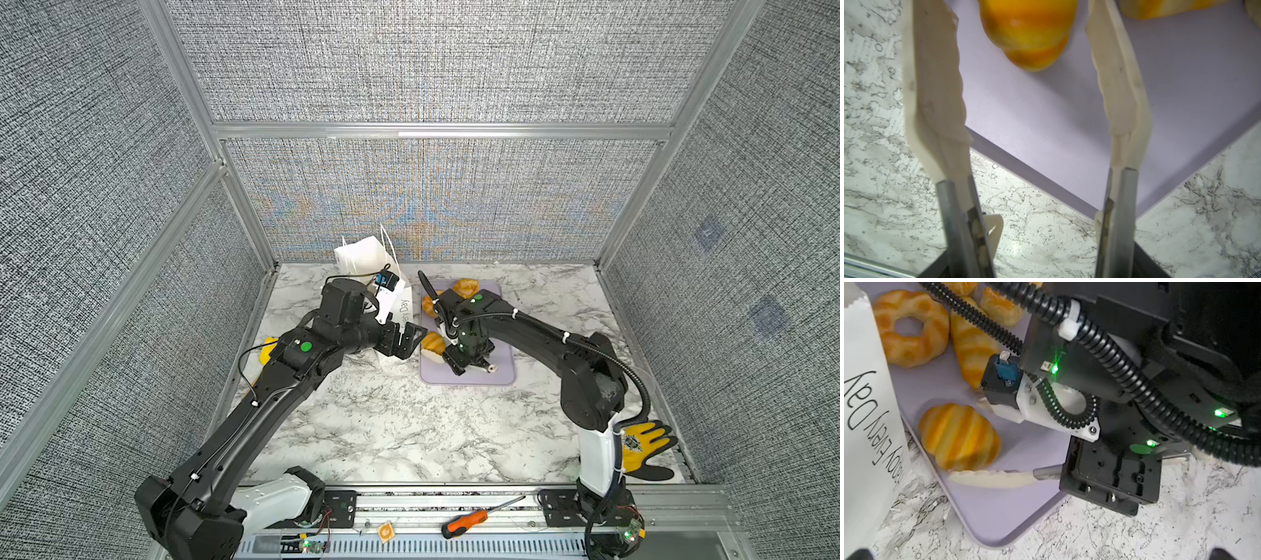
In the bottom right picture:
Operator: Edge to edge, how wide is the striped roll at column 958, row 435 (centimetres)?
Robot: 6.7 cm
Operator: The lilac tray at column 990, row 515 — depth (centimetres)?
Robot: 36.4 cm
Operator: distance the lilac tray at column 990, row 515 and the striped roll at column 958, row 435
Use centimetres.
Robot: 8.9 cm
